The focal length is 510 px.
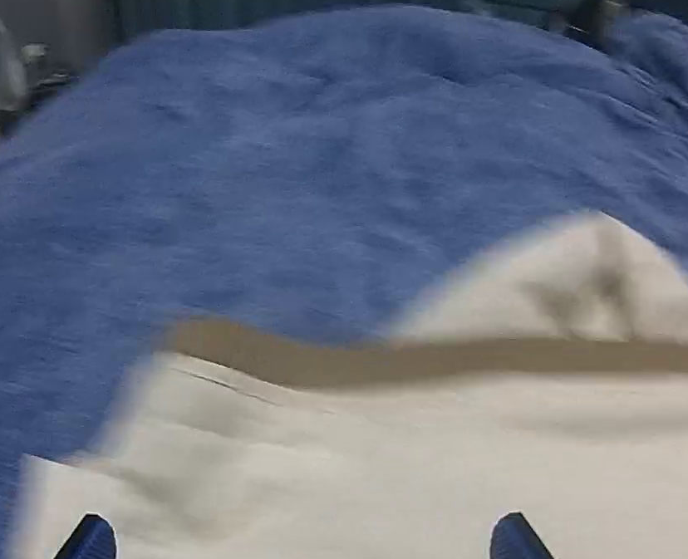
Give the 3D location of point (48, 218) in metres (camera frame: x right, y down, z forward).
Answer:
(-0.288, -0.073, 0.449)

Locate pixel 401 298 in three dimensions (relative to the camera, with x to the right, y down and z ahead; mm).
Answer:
(43, 14, 380)

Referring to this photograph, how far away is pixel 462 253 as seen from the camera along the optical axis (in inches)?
17.40

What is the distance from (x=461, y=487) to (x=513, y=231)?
1.151ft

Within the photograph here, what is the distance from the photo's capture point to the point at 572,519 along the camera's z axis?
0.163m

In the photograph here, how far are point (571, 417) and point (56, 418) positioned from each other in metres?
0.290

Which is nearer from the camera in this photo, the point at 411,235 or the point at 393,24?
the point at 411,235

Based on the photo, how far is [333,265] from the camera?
41.6 cm

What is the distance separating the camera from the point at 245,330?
0.232 metres

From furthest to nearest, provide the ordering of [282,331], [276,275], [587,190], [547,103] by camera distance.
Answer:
[547,103]
[587,190]
[276,275]
[282,331]

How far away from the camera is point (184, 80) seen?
74.8 cm

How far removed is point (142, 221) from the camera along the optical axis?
0.444 metres

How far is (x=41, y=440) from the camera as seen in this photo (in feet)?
0.870

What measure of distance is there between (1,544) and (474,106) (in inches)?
27.92

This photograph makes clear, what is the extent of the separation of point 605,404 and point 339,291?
231 mm

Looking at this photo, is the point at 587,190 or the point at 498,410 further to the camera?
the point at 587,190

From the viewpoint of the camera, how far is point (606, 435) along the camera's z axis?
0.184 meters

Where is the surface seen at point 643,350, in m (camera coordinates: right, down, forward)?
(0.145, 0.027, 0.217)

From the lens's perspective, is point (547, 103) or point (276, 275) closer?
point (276, 275)

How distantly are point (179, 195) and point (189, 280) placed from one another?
0.120 metres

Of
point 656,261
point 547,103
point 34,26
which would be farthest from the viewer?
point 34,26

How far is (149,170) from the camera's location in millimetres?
503
